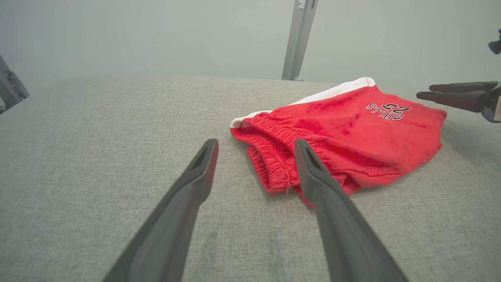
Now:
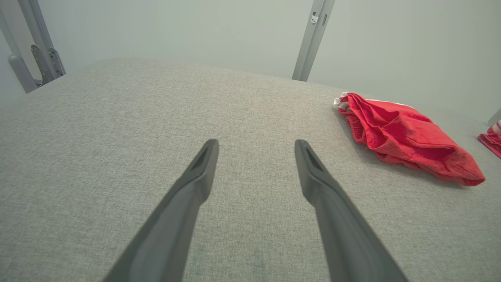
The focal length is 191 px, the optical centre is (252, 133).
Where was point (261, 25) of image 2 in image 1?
[241, 16]
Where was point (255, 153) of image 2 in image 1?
[243, 223]
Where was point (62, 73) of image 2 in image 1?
[25, 95]
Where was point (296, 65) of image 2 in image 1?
[286, 57]
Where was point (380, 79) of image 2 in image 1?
[379, 63]
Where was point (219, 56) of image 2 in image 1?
[198, 57]
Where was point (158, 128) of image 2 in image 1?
[103, 198]
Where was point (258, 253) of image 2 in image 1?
out of view
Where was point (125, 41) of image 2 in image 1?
[87, 52]
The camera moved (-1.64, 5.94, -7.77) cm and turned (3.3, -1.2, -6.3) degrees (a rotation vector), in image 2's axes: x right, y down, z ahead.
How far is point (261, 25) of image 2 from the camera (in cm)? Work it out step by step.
Match in image 1: (241, 16)
Lens distortion: small
Corrected for the turn = (241, 16) rotated by (-3.3, 1.2, 6.3) degrees = (257, 30)
Disparity in y = 30 - 25 = 5 px, too small to triangulate
Depth by eye ≈ 66.7 cm
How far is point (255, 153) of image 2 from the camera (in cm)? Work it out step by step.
Match in image 1: (243, 223)
Lens distortion: small
Corrected for the turn = (243, 223) rotated by (-3.3, 1.2, 6.3) degrees = (236, 235)
Disparity in y = 235 - 153 = 82 px
Pixels from centre = 235 - 133 = 102 px
Depth = (focal length * move down - pixels from centre * move ahead) / disparity = (191 * 5.94 - 102 * (-7.77)) / 82 = (1134.54 - (-792.54)) / 82 = 1927.08 / 82 = 23.5 cm
